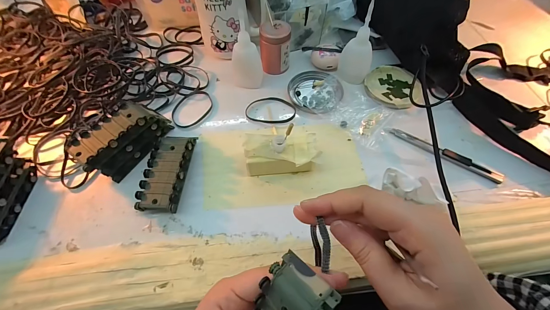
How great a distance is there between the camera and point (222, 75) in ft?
1.324

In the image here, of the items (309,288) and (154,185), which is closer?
(309,288)

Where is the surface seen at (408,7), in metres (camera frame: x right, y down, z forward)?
(0.184, -0.204, 0.352)

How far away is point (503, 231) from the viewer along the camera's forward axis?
0.868 ft

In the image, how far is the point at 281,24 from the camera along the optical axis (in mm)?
365

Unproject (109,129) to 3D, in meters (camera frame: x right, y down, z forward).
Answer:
(-0.190, -0.029, 0.292)

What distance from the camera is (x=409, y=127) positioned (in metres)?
0.343

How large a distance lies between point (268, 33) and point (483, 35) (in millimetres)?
400

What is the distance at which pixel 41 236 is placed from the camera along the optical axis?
0.902ft

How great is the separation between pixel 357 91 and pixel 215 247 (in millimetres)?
285

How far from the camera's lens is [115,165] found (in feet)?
0.969

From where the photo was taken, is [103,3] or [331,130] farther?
[103,3]

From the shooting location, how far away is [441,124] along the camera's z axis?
34.5 centimetres

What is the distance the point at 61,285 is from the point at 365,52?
0.435 metres

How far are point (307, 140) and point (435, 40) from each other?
24.1 centimetres

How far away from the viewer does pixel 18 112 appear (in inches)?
13.26

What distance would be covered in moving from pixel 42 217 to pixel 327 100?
0.375 metres

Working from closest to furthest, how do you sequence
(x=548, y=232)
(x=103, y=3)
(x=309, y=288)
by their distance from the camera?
(x=309, y=288)
(x=548, y=232)
(x=103, y=3)

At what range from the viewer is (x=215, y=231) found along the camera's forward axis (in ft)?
0.903

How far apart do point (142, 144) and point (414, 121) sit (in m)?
0.356

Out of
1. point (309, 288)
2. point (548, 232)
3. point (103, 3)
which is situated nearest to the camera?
point (309, 288)

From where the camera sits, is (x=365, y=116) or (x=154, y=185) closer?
(x=154, y=185)

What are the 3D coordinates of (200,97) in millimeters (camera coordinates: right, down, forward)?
(-111, -86, 382)
